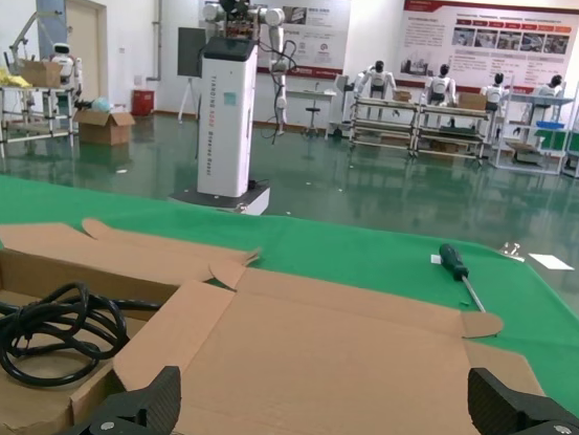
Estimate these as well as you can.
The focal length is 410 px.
What's the distance to point (176, 297) from the camera position in m? Answer: Approximately 0.42 meters.
Need depth of the lid at (323, 351) from the camera. (Unit: m) Answer: Approximately 0.40 meters.
From where the camera sits, does point (397, 22) lie nearer than point (113, 125)? Answer: No.
